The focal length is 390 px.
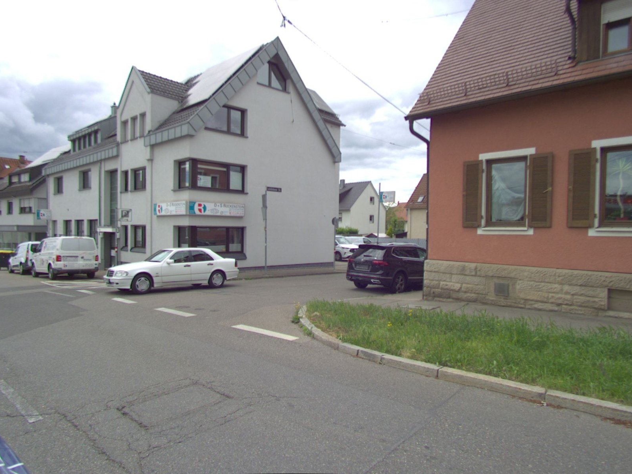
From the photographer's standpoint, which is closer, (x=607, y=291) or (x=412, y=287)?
(x=607, y=291)

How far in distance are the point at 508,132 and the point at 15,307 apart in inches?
461

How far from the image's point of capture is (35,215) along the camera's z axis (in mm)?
35232

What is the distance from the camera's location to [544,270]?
8.36m

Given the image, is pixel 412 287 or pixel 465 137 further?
pixel 412 287

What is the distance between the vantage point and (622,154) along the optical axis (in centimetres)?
779

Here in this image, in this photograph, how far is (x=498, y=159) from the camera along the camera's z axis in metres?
9.21

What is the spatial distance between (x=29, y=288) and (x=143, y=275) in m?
4.39

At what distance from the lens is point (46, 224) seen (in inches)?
1199

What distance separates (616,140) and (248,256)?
1531 cm

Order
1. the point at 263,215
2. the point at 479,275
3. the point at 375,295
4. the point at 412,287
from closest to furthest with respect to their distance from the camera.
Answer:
1. the point at 479,275
2. the point at 375,295
3. the point at 412,287
4. the point at 263,215

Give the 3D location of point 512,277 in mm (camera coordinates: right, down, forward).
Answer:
(4252, 851, 8816)

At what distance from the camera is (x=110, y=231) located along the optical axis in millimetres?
23515

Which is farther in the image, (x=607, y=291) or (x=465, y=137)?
(x=465, y=137)

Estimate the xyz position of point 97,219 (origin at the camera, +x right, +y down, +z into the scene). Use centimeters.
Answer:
(-1378, -111, 2412)

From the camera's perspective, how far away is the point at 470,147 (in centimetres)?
940

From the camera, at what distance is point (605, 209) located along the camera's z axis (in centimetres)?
789

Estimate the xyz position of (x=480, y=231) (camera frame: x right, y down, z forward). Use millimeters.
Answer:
(3756, -127, 9275)

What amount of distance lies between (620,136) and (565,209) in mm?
1528

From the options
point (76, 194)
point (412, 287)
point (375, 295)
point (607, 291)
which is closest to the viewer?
point (607, 291)

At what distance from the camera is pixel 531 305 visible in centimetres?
850

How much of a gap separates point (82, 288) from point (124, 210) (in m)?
6.65

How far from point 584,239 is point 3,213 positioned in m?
49.5
